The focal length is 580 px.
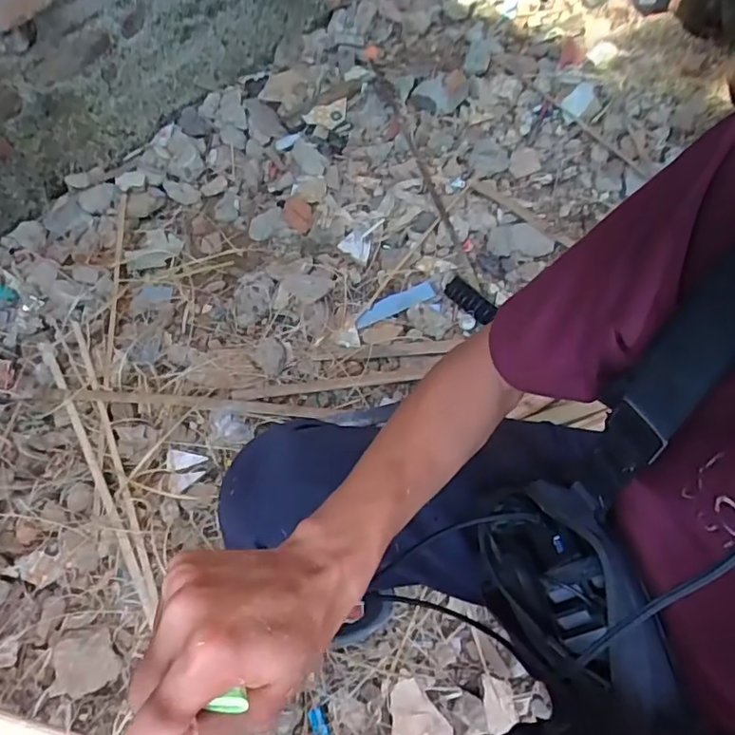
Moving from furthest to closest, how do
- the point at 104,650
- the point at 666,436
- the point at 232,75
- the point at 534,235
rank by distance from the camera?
the point at 232,75
the point at 534,235
the point at 104,650
the point at 666,436

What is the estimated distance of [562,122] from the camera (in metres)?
1.56

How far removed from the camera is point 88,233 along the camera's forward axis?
1.41m

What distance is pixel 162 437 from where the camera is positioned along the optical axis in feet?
3.59

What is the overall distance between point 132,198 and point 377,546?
4.481ft

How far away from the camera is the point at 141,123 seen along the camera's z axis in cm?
155.2

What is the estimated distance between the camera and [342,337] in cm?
122.0

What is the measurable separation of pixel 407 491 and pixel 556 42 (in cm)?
188.5

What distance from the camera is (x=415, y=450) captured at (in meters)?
0.42

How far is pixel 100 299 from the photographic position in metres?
1.28

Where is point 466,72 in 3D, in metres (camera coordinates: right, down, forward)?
(0.290, -0.862, 1.686)

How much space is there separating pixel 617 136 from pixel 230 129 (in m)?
1.03

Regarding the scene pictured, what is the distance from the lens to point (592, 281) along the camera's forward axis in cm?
37.0

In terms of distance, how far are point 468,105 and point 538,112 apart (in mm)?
197

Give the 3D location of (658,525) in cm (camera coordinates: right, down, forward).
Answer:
(25.9, 14.1, 51.3)

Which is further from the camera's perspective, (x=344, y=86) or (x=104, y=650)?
(x=344, y=86)

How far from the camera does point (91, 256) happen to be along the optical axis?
137.4 cm

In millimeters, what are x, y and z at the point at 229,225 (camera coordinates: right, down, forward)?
(-347, -357, 1450)

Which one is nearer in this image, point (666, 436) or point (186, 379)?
point (666, 436)

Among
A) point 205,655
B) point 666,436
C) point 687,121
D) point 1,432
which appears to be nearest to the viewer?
point 205,655

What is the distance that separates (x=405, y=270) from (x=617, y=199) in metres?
0.57

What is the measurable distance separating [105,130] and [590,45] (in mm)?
1450

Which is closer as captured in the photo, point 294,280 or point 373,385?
point 373,385
